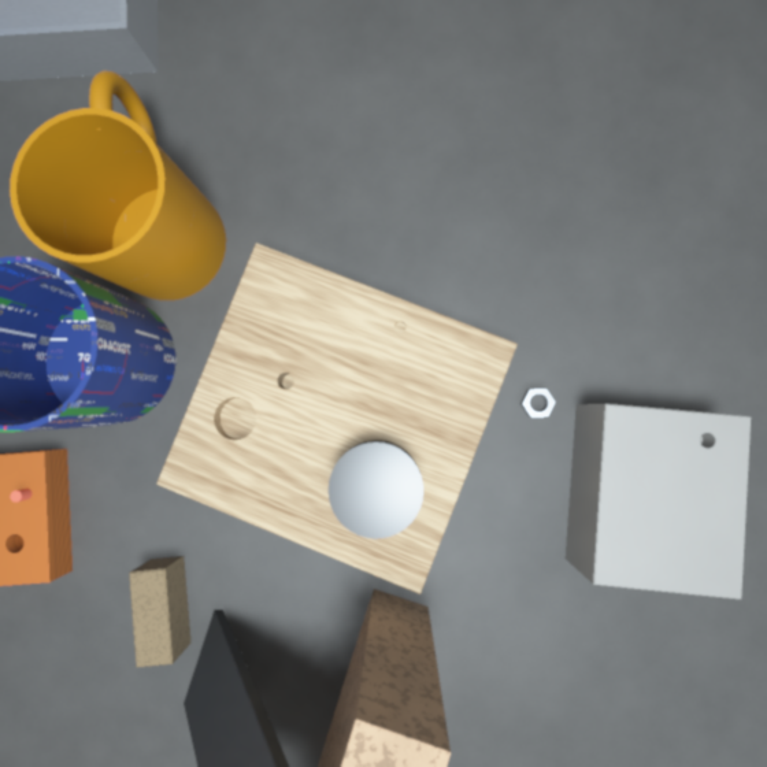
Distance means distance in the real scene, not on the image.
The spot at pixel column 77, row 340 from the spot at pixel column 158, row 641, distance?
179 millimeters
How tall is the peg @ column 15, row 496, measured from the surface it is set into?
8 millimeters
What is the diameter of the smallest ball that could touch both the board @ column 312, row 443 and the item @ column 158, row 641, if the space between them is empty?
38 millimeters
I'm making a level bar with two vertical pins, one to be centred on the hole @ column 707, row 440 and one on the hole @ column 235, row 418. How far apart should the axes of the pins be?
248 millimeters
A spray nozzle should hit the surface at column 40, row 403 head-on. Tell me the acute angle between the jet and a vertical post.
89 degrees
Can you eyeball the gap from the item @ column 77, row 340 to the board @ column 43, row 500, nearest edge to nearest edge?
21 millimeters
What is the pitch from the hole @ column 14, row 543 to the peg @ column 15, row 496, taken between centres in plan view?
28 millimeters
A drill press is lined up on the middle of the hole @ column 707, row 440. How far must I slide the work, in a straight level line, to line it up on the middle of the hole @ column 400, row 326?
166 millimeters
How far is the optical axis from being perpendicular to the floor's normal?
87 degrees
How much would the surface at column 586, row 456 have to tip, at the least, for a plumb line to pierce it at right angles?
90 degrees
